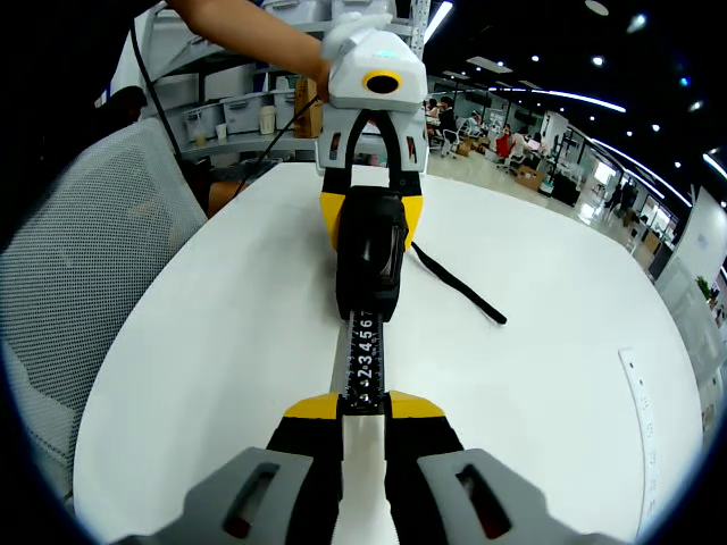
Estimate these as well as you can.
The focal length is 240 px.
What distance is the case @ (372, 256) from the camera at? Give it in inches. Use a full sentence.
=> The case @ (372, 256) has a depth from the camera of 6.3 in.
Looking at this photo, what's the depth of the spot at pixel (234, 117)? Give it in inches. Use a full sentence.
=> Looking through the camera, the spot at pixel (234, 117) is about 35.7 in away.
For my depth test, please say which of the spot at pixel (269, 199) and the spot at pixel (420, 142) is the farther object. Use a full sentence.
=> Given the spot at pixel (269, 199) and the spot at pixel (420, 142), the farther one from the lens is the spot at pixel (269, 199).
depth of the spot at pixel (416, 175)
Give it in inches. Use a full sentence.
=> From the lens, the spot at pixel (416, 175) is about 7.6 in away.
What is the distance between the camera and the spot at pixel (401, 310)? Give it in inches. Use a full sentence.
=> The distance between the lens and the spot at pixel (401, 310) is 8.2 in.
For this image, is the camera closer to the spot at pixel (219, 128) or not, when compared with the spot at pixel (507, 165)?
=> Yes.
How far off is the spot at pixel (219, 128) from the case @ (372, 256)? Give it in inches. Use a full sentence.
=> The spot at pixel (219, 128) lies at a distance from the case @ (372, 256) of about 53.7 in.
